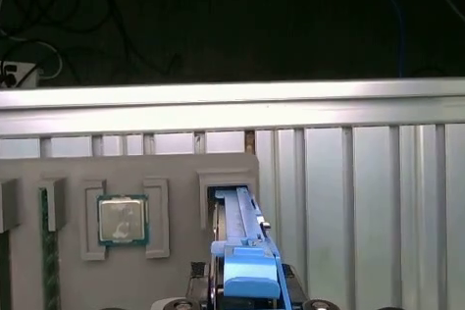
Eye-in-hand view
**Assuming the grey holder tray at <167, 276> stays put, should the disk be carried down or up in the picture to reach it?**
down

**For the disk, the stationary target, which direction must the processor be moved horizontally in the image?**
right

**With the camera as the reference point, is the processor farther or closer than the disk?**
farther

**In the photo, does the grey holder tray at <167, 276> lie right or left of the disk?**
left

